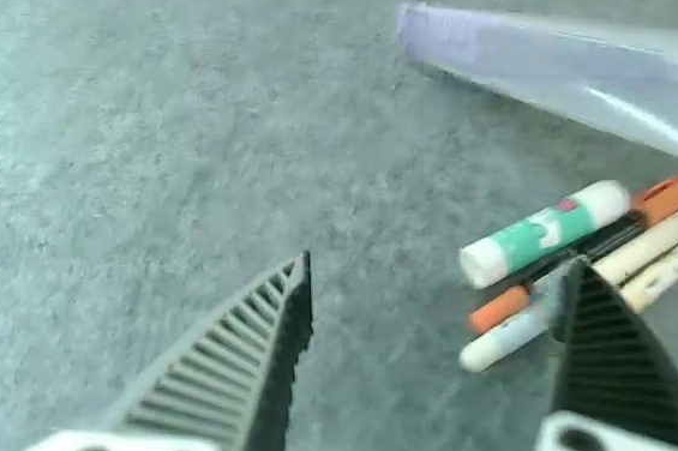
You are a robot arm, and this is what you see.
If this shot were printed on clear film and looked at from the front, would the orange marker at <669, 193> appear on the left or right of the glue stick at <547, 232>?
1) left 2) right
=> 2) right
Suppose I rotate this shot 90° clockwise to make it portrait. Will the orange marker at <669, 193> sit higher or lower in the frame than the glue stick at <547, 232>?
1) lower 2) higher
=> 1) lower
